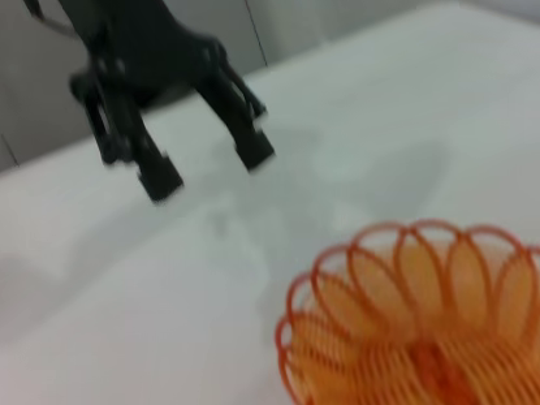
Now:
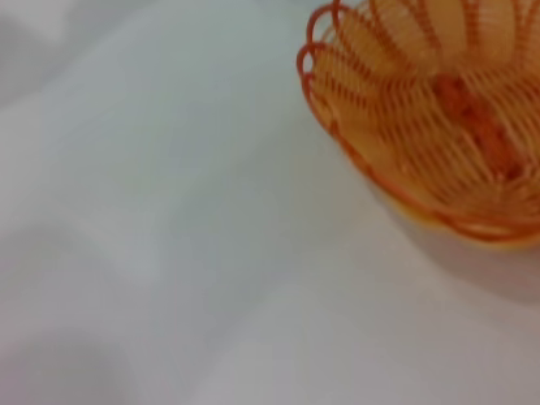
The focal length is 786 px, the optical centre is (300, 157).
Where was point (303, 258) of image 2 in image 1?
out of view
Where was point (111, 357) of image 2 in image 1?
out of view
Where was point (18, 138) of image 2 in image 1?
[8, 395]
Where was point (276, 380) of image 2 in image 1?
out of view
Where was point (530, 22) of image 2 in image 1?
[499, 290]
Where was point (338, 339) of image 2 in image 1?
out of view
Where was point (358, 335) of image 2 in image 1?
out of view
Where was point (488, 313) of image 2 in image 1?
out of view
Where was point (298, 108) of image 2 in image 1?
hidden
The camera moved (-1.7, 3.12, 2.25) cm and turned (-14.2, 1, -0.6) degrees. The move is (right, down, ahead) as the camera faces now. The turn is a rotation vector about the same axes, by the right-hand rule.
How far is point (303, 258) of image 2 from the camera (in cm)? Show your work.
In image 1: out of view, so can't triangulate
Depth by eye ~ 35.7 cm
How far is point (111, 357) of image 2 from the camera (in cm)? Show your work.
In image 1: out of view, so can't triangulate
Depth by eye ~ 33.9 cm
